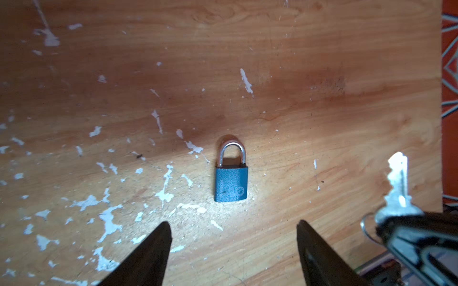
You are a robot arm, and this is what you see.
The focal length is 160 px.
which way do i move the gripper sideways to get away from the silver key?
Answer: left
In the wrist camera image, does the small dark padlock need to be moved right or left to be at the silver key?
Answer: right
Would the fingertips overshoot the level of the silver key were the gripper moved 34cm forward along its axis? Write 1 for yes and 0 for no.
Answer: 1
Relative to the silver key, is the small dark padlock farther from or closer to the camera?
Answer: closer
